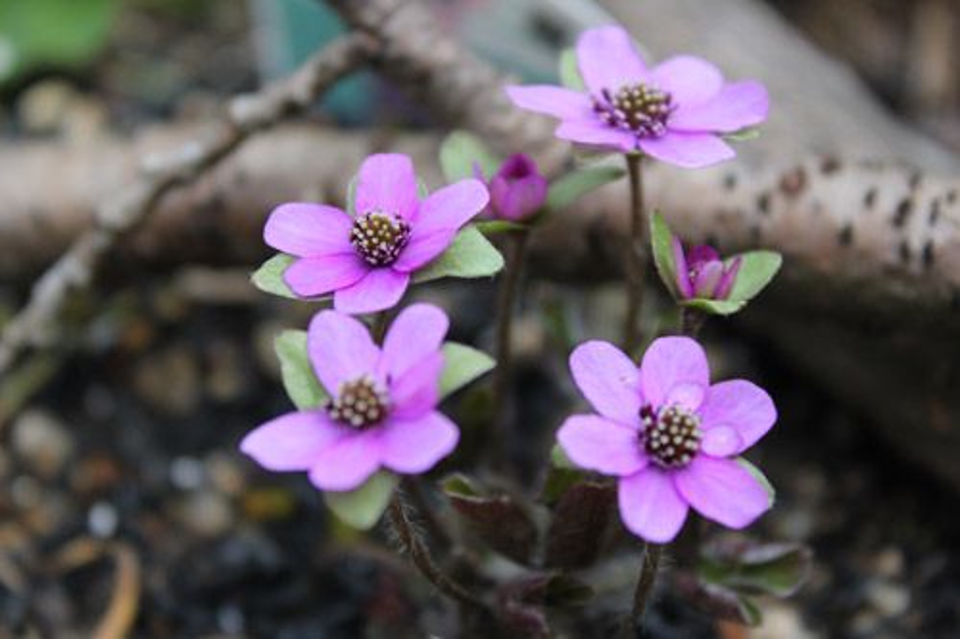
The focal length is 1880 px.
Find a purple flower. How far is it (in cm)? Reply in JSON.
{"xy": [648, 102], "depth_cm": 17.8}
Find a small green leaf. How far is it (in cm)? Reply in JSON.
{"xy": [494, 517], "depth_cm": 18.1}
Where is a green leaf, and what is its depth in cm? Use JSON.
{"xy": [755, 567], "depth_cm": 19.1}
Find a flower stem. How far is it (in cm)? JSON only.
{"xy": [505, 344], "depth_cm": 19.5}
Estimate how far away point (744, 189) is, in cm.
21.2
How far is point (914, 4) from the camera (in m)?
0.306
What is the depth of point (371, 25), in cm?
21.6
